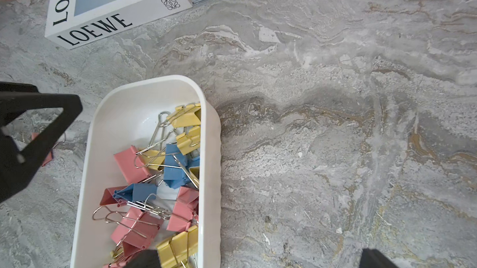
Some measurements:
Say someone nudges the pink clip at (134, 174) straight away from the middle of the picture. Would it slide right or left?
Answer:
left
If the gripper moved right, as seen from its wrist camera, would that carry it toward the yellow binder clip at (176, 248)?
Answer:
no
